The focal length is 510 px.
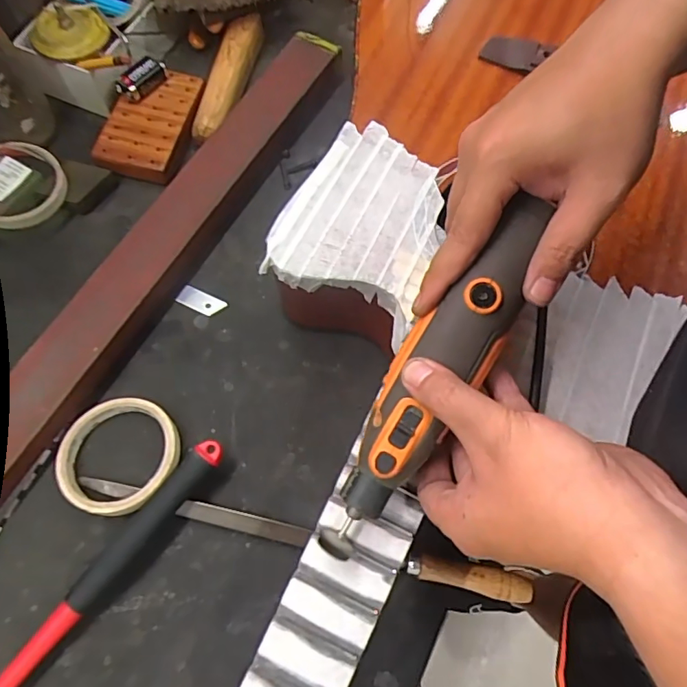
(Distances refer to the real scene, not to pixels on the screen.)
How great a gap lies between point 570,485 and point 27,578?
0.39 meters

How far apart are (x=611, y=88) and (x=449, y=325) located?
0.13 m

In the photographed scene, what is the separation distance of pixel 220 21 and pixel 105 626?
0.58 m

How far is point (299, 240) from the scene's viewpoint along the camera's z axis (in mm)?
361

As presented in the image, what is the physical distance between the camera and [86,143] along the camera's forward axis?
1.837 ft

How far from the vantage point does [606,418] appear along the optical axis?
32.1cm

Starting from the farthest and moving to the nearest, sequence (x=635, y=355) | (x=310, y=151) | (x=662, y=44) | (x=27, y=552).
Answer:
1. (x=310, y=151)
2. (x=27, y=552)
3. (x=635, y=355)
4. (x=662, y=44)

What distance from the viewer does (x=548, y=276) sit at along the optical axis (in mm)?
255

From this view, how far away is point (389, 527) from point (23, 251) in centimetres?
42.2

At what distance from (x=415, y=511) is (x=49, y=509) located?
11.49 inches

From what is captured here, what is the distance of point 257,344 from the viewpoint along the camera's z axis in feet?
1.48

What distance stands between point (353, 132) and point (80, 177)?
285 millimetres

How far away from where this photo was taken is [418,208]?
0.37 meters

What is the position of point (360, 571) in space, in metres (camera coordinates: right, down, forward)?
(0.009, 0.127, 0.284)

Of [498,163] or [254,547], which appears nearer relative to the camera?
[498,163]

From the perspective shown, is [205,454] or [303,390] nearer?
[205,454]

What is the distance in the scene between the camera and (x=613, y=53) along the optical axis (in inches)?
9.05

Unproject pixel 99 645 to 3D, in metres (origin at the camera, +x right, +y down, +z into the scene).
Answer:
(-0.175, 0.216, 0.364)

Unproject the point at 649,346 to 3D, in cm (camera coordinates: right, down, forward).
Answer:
(20.6, 0.2, 34.2)

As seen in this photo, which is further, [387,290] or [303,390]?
[303,390]

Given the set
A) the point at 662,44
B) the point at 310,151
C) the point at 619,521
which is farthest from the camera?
the point at 310,151

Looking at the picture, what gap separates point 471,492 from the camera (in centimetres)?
23.4

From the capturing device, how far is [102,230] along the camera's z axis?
1.630 feet
